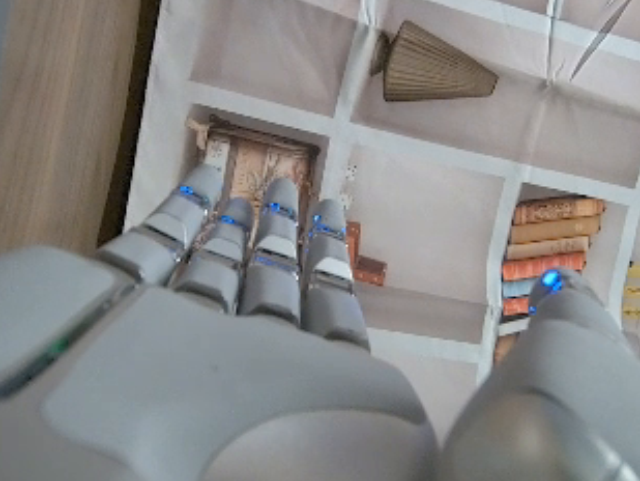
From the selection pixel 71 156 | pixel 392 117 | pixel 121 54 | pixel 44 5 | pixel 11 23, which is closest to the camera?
pixel 11 23

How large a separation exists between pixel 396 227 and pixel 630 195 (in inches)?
10.92

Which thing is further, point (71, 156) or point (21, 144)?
point (71, 156)

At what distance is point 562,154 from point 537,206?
2.32 inches

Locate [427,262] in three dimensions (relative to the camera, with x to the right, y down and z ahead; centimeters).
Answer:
(11.7, 2.0, 49.0)

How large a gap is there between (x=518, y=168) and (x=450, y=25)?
16.1 centimetres

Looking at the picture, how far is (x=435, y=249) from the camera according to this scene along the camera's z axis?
19.30 inches

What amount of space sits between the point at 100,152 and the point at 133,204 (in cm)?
6.0

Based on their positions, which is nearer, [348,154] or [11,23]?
[11,23]

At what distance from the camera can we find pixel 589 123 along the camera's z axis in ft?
1.589

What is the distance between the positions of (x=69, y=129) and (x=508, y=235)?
43.0 cm

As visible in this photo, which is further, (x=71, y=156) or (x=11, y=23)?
(x=71, y=156)

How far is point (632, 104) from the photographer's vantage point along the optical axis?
0.483 meters

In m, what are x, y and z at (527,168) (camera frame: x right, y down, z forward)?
(0.229, -0.074, 0.491)

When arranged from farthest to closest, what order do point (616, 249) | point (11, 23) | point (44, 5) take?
1. point (616, 249)
2. point (44, 5)
3. point (11, 23)

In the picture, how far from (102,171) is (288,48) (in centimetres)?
19.8

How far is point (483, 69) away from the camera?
0.456m

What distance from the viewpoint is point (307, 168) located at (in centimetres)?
46.4

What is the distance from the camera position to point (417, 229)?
486 mm

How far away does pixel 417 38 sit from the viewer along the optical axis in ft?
1.441

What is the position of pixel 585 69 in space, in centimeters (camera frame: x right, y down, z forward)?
(28.7, -17.1, 47.0)

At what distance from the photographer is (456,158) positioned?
1.579 feet

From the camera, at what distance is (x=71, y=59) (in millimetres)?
303
